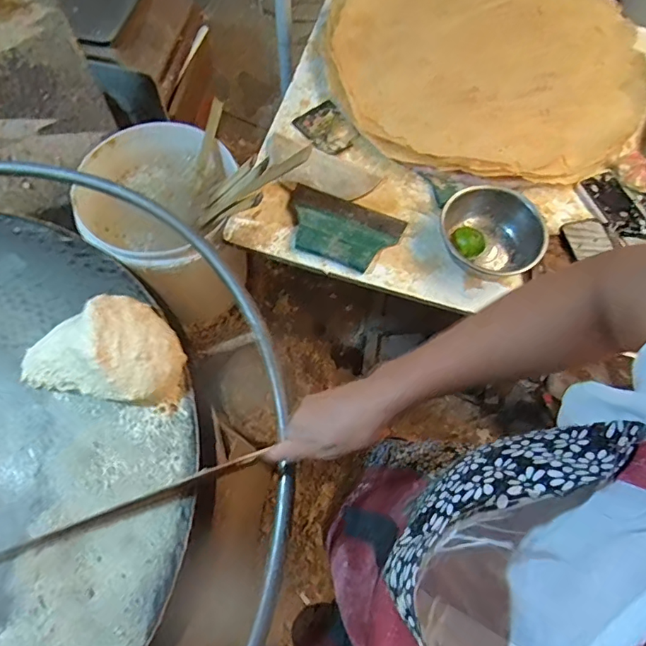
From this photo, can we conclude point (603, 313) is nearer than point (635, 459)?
No

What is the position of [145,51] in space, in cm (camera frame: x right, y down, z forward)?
(-43.1, -65.9, 118.2)

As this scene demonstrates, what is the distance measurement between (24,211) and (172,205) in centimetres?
30.2

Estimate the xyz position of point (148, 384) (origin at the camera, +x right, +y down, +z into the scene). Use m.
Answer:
(-0.174, 0.061, 0.486)

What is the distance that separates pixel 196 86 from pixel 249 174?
754mm

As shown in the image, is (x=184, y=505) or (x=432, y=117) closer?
(x=184, y=505)

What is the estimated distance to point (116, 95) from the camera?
1.172m

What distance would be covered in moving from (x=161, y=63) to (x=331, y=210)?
2.438 feet

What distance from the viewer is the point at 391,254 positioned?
2.652ft

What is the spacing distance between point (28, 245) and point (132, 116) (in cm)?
76.5

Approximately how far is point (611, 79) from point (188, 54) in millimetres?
1022

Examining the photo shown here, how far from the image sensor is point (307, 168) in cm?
84.4

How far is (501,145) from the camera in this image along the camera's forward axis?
888 mm

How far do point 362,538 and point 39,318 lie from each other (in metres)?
0.436

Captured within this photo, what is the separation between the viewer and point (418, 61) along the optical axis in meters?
0.940

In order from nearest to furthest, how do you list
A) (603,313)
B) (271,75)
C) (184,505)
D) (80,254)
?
1. (603,313)
2. (184,505)
3. (80,254)
4. (271,75)

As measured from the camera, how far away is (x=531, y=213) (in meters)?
0.786

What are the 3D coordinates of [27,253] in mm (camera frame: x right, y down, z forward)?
(-354, -83, 583)

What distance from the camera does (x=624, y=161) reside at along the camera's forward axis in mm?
876

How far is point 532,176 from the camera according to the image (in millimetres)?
831

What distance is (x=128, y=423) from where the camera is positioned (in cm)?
50.8

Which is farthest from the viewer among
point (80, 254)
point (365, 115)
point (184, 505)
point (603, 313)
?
point (365, 115)

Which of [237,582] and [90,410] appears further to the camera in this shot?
[237,582]
